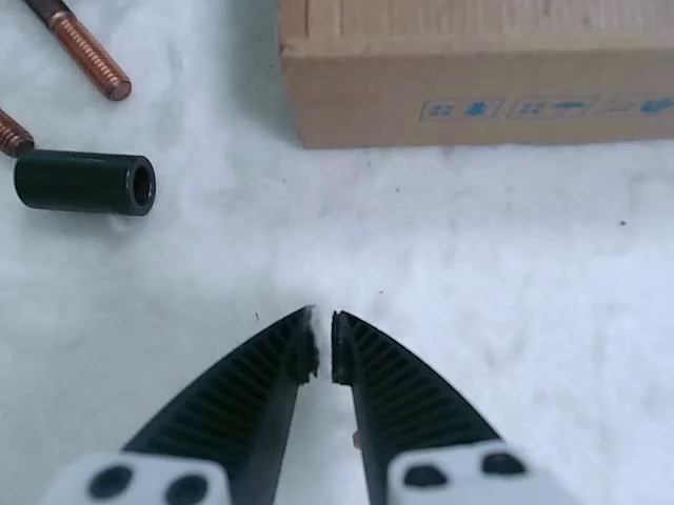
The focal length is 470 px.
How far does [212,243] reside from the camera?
0.516ft

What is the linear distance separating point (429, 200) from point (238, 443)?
0.104 metres

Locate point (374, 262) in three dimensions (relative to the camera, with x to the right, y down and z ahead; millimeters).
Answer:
(9, 3, 159)

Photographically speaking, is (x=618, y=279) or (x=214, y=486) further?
(x=618, y=279)

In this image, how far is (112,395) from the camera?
15.1 cm

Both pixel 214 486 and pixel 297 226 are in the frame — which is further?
pixel 297 226

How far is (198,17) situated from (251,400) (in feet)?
0.442

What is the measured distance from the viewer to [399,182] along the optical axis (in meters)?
0.162

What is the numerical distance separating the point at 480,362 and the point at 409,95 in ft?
0.287

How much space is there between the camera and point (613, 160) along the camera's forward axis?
0.166m

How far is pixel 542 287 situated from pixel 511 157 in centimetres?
4.6

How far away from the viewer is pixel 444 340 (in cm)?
15.7

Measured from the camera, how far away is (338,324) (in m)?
0.129

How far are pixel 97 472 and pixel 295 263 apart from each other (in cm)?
9.1

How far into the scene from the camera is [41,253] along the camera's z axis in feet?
0.513

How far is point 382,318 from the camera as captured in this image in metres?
0.157

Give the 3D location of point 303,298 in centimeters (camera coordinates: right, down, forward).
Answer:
(-1.4, 1.5, 15.6)

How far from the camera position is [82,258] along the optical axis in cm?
15.6

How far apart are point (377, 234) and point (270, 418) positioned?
79mm

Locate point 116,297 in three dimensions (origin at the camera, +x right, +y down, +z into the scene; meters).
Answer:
(-0.075, 0.014, 0.155)
